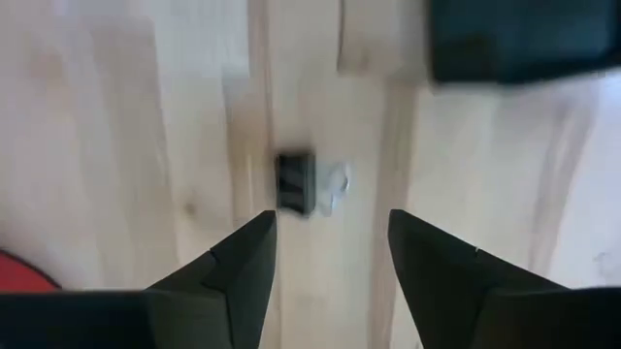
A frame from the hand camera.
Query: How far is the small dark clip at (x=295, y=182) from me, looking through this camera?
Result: around 16.6 centimeters
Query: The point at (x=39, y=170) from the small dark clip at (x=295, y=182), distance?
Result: around 13.1 centimeters
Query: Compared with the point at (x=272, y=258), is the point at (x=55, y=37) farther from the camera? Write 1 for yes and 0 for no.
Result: 1
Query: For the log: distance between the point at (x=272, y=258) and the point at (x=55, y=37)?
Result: around 14.3 centimeters
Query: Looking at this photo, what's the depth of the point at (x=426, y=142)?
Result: around 16.8 centimeters
